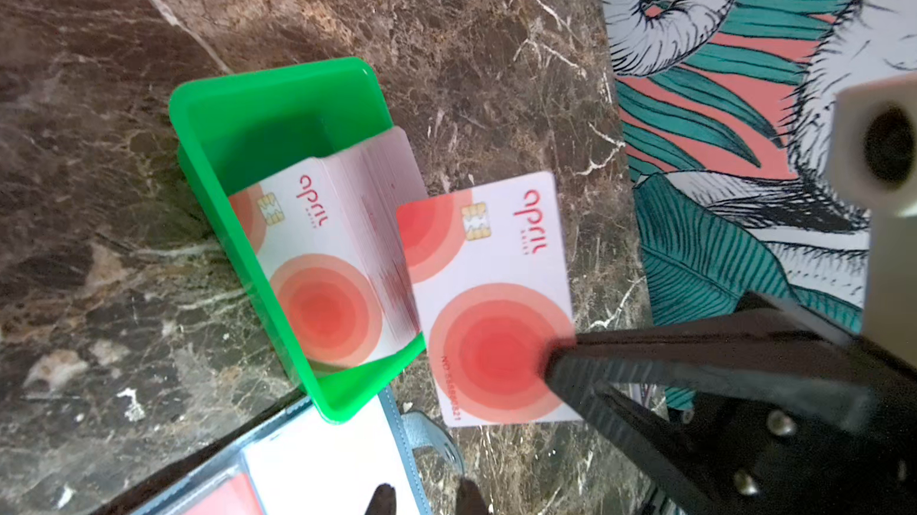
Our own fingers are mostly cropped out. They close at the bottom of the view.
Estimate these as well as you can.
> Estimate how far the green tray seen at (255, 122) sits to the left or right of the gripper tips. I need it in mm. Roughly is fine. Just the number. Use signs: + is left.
75
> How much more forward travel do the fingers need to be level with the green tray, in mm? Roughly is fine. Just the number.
126
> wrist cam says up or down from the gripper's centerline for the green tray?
up
